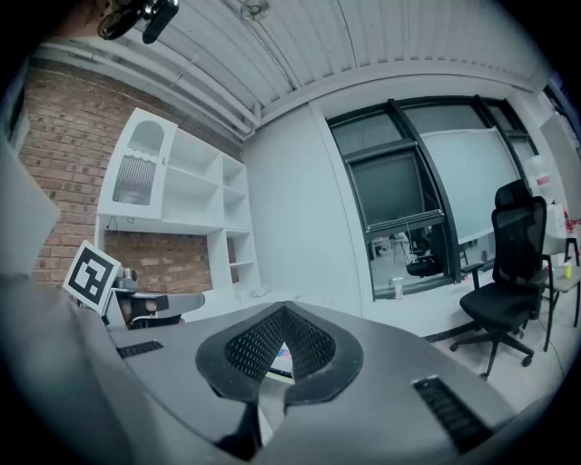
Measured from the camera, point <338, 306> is 42.3 in away.
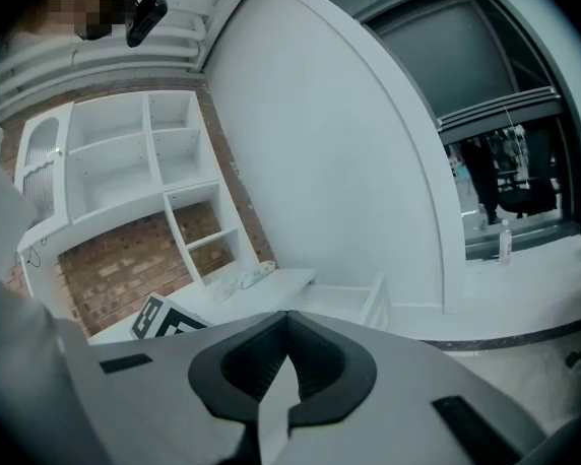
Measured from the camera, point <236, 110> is 34.5 in away.
